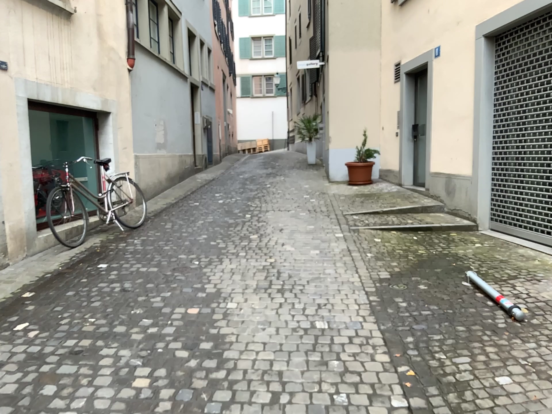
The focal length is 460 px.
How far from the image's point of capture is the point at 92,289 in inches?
152

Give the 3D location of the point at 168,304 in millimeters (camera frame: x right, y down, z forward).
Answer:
(-790, 741, 3531)

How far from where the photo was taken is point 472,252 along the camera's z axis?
4797mm

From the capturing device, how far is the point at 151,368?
262 cm

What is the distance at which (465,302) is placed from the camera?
3412 mm

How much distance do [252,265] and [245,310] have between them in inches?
41.0

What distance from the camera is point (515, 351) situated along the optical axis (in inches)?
105

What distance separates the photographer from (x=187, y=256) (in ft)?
15.5

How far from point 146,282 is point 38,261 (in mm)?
1479

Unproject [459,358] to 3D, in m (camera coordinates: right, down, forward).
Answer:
(1.07, 0.86, 2.63)

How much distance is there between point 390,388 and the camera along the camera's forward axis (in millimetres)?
2406

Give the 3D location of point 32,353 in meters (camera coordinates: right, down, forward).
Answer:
(-1.46, 0.89, 2.81)

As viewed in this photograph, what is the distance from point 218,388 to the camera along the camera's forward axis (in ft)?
8.02

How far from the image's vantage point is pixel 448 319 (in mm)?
3137

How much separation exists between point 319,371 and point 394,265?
2067 mm

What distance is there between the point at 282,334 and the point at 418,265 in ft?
6.32

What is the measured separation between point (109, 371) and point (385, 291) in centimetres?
216
